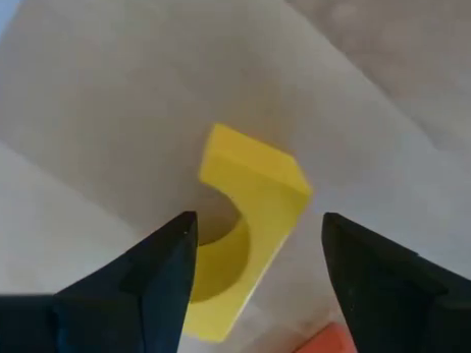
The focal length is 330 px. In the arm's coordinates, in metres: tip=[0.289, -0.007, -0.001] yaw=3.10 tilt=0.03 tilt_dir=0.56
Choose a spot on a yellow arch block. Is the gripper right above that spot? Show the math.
Yellow arch block: at (248, 169)
Where the gripper would land: (262, 227)
Gap right in the picture ≈ -0.006 m
Gap up in the picture ≈ 0.024 m
Picture right, in the arm's axes = (cos(yaw), sin(yaw)) = (cos(3.10), sin(3.10)) = (-0.999, 0.042)
Picture up, in the arm's axes = (-sin(yaw), cos(yaw)) = (-0.042, -0.999)
Move = gap right × picture right + gap up × picture up = -0.006 × (-0.999, 0.042) + 0.024 × (-0.042, -0.999) = (0.005, -0.024) m
Target = tip + move = (0.289, -0.007) + (0.005, -0.024) = (0.294, -0.031) m
Distance to move = √(0.005² + (-0.024)²) = 0.025 m
Lined up (within 0.02 m)? 0.025 ≥ 0.02, so no
